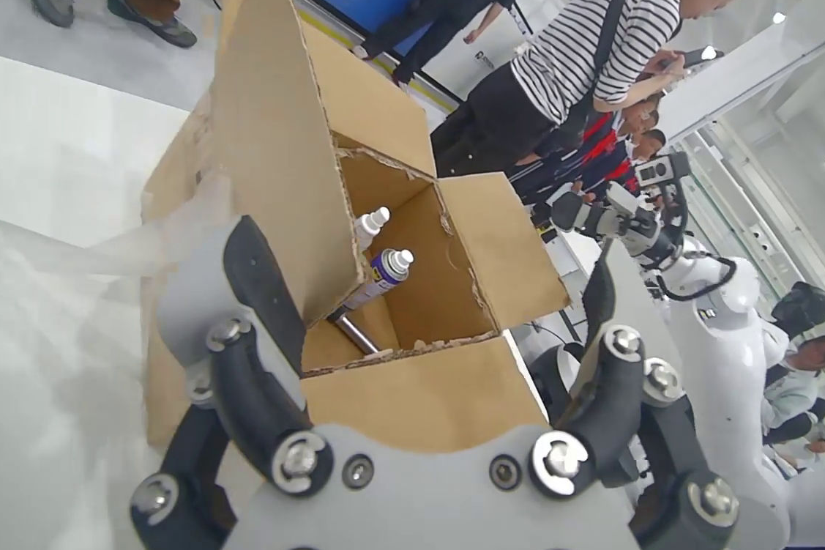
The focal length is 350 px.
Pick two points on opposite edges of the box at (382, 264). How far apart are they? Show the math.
Actual span: about 37.6 cm
Edges: (217, 71), (513, 417)
Apparent span = sqrt((513 - 217)^2 + (417 - 71)^2) = 455 px
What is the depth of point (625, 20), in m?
0.901
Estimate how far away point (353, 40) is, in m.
2.725
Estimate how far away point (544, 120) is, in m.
1.093
